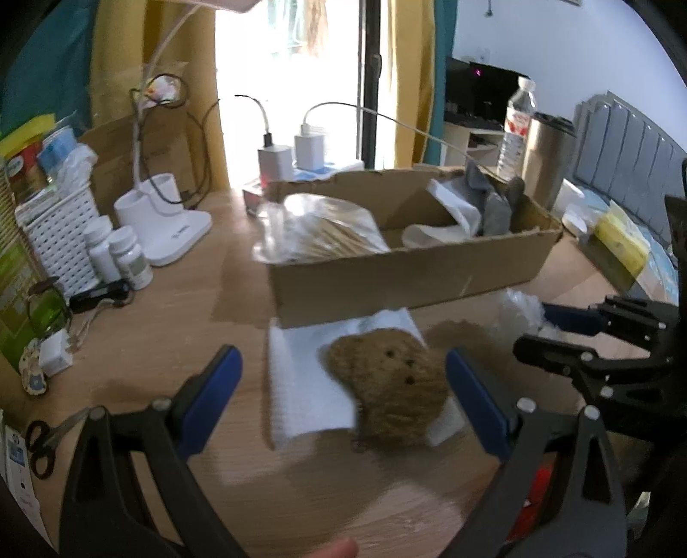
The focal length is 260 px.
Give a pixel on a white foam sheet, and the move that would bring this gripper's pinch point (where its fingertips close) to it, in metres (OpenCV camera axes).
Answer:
(300, 386), offset (-0.022, 0.026, 0.005)

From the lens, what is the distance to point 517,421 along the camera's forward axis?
59 millimetres

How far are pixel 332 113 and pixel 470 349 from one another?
5.715 ft

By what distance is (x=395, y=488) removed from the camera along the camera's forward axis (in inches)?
4.22

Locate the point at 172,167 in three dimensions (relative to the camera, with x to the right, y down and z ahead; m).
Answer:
(-0.238, -0.156, 0.293)

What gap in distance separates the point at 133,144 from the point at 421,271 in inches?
12.69

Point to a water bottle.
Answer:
(518, 124)

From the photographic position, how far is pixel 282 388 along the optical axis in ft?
0.447

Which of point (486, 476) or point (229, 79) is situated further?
point (229, 79)

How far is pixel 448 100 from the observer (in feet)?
4.109

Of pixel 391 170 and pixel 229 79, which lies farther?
pixel 229 79

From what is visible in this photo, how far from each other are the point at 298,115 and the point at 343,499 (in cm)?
189.5

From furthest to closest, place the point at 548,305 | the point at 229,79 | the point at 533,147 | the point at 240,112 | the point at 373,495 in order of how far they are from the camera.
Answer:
the point at 240,112 > the point at 229,79 > the point at 533,147 > the point at 548,305 > the point at 373,495

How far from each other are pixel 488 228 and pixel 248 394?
0.244 metres

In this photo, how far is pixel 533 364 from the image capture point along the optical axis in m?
0.118

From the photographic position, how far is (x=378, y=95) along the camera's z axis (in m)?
0.996

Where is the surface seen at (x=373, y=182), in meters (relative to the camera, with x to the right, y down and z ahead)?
(0.032, -0.093, 0.246)

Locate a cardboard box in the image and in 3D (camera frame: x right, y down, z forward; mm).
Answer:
(407, 275), at (42, -1, 164)

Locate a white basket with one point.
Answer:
(60, 236)

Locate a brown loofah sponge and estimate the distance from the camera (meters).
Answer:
(388, 389), 0.123 meters

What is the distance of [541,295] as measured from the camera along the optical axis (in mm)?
210

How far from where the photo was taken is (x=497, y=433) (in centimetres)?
6.0
